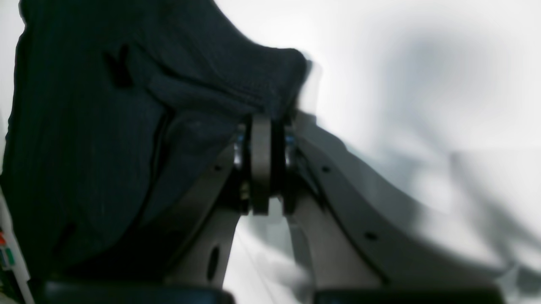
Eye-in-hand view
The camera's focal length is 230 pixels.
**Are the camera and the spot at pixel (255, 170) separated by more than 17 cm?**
no

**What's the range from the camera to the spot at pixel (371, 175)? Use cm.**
11.0 cm

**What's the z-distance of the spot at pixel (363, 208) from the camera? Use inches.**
2.6 in

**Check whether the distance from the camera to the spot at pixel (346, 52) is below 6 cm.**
no

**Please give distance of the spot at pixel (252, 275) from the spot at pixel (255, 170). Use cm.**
10.1 cm

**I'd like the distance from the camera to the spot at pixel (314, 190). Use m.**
0.076 m

